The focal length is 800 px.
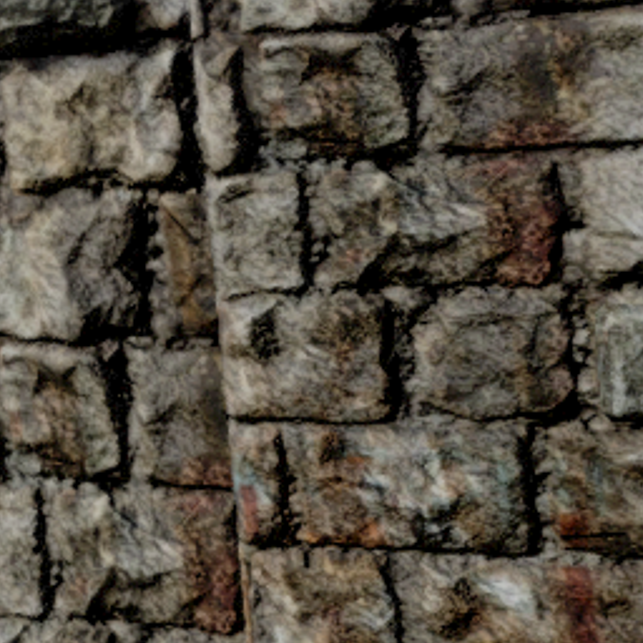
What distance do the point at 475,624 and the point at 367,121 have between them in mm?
1286

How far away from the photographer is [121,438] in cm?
260

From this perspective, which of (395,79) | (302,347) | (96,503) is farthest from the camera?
(96,503)

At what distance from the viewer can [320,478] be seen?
2.15 meters

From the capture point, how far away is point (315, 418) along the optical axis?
212 centimetres

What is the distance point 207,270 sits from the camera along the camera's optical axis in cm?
247

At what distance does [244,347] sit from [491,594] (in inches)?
33.8

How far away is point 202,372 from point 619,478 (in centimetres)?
118

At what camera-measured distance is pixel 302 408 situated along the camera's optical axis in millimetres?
2121

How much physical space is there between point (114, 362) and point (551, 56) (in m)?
1.56

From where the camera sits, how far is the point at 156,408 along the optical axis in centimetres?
257

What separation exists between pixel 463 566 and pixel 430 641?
0.72ft

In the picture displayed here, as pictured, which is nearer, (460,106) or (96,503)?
(460,106)

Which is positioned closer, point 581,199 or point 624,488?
point 581,199

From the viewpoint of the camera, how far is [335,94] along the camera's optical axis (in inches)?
77.2

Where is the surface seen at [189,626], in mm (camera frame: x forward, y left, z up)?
(2706, 439, -962)

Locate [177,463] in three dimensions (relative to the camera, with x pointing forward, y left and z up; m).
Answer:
(2.60, 0.47, -0.44)

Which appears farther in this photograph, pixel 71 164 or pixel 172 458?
pixel 172 458

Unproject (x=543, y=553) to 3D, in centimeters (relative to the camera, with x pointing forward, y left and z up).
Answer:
(215, -53, -55)

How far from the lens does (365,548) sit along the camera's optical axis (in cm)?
218

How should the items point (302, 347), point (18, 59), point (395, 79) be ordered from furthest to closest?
point (18, 59), point (302, 347), point (395, 79)

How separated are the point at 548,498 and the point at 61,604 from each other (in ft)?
5.31

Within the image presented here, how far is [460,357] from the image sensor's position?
2.07m
